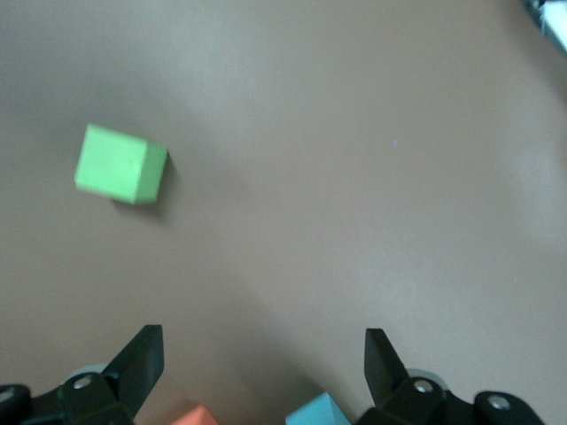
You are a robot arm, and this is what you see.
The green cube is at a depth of 34 cm.
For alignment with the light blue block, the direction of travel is right.
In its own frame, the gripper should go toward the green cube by 15 cm to the left and 10 cm up.
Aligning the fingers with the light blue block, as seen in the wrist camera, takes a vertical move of 18 cm down.
